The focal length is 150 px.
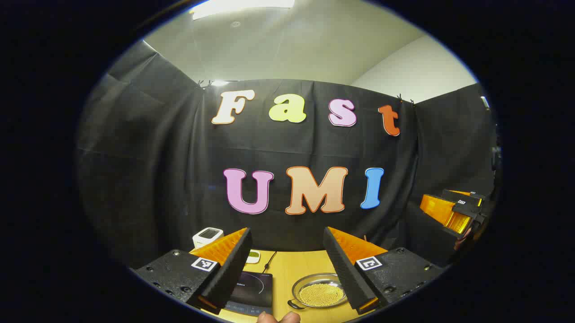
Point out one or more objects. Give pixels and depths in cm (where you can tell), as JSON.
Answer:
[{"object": "wooden table", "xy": [288, 269], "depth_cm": 55.4}, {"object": "pot", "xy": [320, 293]}, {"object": "black cooktop", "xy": [252, 292]}]

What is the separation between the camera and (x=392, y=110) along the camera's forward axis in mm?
775

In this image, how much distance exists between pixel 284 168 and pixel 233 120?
46.6 cm

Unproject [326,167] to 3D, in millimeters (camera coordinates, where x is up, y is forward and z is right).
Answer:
(-21, 764, 216)

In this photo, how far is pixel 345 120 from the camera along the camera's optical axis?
0.78m

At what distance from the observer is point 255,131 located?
0.80 metres

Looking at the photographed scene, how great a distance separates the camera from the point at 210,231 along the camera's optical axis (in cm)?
66.6

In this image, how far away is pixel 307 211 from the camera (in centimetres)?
75.8

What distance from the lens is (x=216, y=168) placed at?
31.26 inches

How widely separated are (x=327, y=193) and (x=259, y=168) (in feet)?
1.32

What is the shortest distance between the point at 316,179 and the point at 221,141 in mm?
618

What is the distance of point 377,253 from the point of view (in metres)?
0.07

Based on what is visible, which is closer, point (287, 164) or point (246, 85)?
point (287, 164)

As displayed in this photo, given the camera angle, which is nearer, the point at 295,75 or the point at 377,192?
the point at 377,192

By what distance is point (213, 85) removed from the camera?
0.89 m

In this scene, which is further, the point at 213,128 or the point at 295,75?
the point at 295,75

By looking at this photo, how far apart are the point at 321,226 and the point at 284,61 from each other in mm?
2001

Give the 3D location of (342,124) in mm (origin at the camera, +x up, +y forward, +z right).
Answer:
(267, 778, 327)
